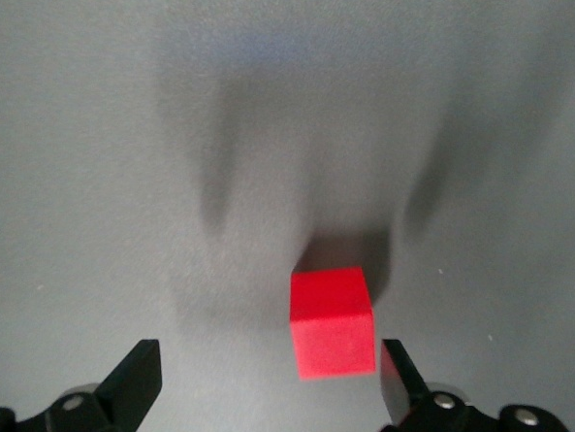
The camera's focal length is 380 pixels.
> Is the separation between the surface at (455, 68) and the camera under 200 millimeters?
Yes
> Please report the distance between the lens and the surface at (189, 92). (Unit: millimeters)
150 millimeters
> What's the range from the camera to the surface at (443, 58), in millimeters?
142 millimeters
